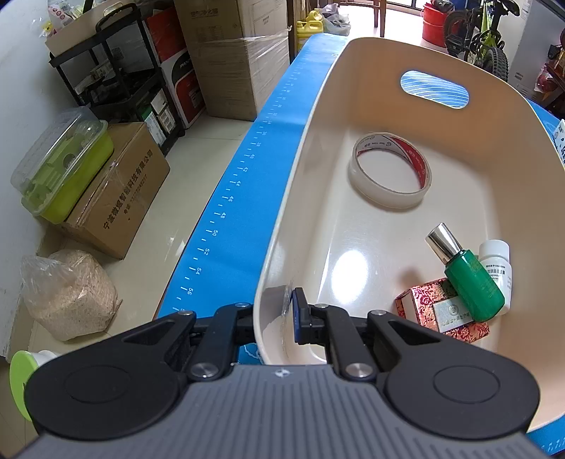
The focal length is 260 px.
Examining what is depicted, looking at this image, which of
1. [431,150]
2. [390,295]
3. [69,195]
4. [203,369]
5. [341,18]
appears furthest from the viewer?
[341,18]

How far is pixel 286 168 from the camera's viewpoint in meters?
0.260

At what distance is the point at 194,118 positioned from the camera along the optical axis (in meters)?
1.005

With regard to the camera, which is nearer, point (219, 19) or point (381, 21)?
point (219, 19)

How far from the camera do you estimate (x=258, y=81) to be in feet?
2.778

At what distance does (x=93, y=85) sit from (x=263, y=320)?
101.8 cm

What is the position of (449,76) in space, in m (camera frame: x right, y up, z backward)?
(0.178, 0.164, -0.201)

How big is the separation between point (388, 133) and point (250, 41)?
70.0cm

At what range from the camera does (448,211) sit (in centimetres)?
22.4

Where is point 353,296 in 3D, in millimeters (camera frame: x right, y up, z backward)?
(56, -52, -197)

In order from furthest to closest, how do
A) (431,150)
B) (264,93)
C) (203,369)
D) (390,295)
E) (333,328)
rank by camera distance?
(264,93)
(431,150)
(390,295)
(333,328)
(203,369)

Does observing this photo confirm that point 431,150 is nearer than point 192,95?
Yes

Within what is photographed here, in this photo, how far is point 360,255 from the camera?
21.4 centimetres

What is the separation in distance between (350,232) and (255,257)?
3.35 inches

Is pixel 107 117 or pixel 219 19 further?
pixel 107 117

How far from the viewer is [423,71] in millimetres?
212

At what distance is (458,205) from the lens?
22.5 cm

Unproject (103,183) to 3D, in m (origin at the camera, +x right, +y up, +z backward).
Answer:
(-0.496, 0.131, -0.598)

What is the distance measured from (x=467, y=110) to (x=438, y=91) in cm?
16.8

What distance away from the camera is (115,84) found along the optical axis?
0.658 metres

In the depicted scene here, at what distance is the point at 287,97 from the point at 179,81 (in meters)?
0.752

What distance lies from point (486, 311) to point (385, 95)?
23.3 cm

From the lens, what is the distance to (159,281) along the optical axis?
689 millimetres
